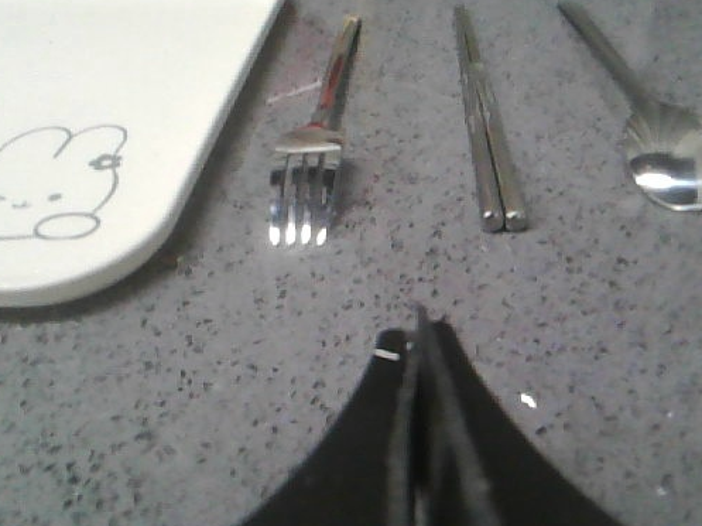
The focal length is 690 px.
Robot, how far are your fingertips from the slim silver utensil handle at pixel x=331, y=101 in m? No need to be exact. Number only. 0.19
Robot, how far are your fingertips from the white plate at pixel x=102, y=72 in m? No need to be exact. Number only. 0.26
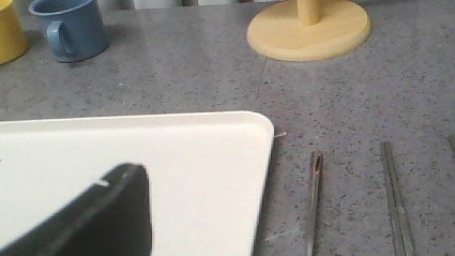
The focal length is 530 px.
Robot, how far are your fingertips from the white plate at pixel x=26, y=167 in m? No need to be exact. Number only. 0.42
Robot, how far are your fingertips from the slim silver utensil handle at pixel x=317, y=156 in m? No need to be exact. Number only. 0.32
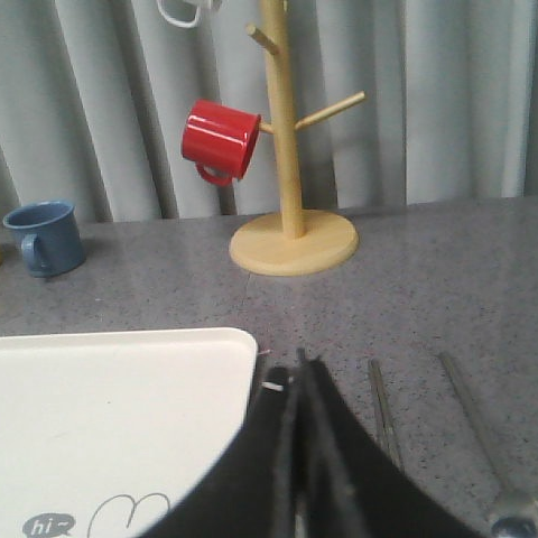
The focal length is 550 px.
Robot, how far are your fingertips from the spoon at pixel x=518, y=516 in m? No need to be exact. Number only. 0.26
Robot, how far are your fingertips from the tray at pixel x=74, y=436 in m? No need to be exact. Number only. 0.34
